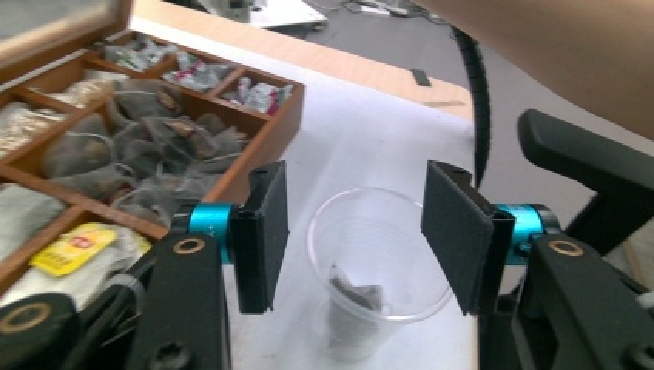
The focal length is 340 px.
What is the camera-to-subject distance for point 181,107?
0.286 m

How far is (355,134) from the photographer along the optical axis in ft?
1.184

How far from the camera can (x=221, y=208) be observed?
0.293ft

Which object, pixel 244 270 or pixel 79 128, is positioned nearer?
pixel 244 270

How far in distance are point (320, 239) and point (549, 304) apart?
0.111 m

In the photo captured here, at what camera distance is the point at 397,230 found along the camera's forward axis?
0.188 meters

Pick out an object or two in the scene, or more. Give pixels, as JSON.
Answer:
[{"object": "dark tea bag", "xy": [355, 298]}]

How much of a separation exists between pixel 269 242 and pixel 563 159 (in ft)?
1.141

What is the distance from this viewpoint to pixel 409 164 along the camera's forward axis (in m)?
0.342

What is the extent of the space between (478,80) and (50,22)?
14.92 inches

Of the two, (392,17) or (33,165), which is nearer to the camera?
(33,165)

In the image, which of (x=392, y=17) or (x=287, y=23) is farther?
(x=392, y=17)

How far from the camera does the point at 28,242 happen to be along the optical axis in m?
0.174

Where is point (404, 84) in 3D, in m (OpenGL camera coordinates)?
(0.114, 0.149, -0.492)

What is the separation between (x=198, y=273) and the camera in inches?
2.50

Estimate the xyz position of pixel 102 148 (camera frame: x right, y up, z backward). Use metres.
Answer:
(-0.156, 0.025, -0.232)

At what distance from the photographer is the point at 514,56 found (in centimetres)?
28.1

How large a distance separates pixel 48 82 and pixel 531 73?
40.2 cm
